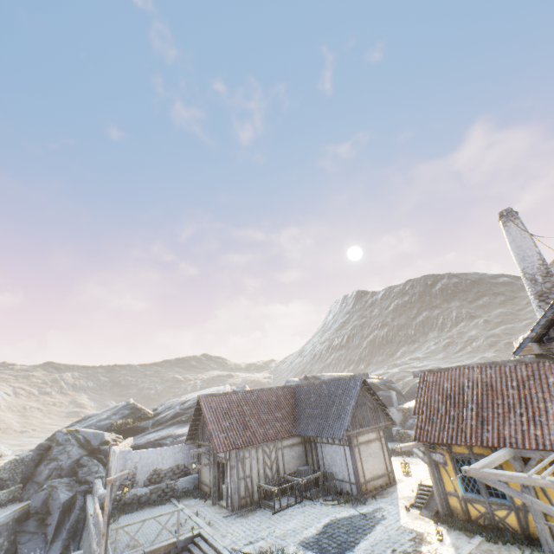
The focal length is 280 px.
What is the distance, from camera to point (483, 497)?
10.5 m

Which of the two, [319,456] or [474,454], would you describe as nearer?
[474,454]

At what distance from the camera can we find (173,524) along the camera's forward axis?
1426cm

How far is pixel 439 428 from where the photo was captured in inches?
476

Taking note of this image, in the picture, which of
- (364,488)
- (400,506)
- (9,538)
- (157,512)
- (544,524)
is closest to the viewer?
(544,524)

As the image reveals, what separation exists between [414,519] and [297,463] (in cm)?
746

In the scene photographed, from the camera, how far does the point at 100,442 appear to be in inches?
994

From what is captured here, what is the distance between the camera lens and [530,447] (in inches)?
367

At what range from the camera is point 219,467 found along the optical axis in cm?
1694

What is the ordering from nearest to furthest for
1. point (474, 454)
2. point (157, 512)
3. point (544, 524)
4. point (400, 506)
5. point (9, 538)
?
point (544, 524), point (474, 454), point (400, 506), point (157, 512), point (9, 538)

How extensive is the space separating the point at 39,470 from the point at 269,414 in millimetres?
21132

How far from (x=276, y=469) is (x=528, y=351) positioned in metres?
15.1

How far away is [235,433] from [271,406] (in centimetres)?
377

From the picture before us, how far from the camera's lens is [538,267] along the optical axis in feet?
37.4

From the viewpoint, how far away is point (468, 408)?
11.7 m

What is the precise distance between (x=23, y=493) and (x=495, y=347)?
255 ft

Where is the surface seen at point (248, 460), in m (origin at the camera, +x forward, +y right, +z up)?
(15.99, -1.67, -10.57)

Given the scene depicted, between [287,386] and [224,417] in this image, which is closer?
[224,417]

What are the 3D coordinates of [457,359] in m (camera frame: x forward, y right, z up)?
(62.34, 40.62, -18.61)

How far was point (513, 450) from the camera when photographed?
967 centimetres

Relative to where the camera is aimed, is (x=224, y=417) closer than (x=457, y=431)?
No

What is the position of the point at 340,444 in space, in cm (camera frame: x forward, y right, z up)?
(1598, 367, -966)

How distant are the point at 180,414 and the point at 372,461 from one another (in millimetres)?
24632
